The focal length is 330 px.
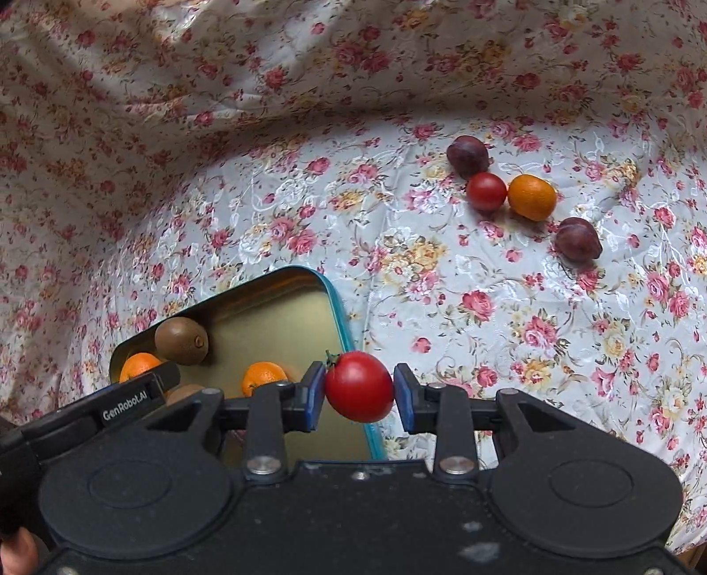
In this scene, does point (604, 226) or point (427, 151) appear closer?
point (604, 226)

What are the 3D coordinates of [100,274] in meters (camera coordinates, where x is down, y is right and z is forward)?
(-0.026, -0.440, 0.424)

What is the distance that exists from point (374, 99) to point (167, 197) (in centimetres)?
32.4

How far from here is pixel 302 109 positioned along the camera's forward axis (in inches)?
13.65

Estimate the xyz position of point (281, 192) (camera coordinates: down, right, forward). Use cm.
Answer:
(-10.6, -8.9, 34.1)

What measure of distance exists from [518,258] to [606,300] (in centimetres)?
9.0

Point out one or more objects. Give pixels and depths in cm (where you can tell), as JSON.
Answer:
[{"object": "red tomato", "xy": [353, 380], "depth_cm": 12.6}, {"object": "small tomato", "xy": [484, 192], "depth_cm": 25.6}, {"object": "mandarin", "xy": [263, 375]}, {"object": "small orange fruit", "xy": [531, 197], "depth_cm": 23.6}, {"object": "kiwi", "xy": [182, 340], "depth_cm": 27.9}, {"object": "floral cloth", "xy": [486, 309], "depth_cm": 25.6}]

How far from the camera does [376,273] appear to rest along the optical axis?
0.942 ft

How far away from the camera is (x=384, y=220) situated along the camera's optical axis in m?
0.30

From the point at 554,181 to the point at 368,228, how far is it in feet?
0.61

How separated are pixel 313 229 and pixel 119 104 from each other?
0.31 m

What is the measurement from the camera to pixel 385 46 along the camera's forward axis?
25.4 centimetres

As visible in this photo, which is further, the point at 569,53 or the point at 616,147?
the point at 616,147

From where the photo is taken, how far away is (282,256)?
319mm

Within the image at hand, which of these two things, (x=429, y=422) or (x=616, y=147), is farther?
(x=616, y=147)

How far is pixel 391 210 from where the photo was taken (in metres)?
0.30

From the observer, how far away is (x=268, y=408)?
7.9 cm

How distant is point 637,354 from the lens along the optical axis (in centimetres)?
20.7
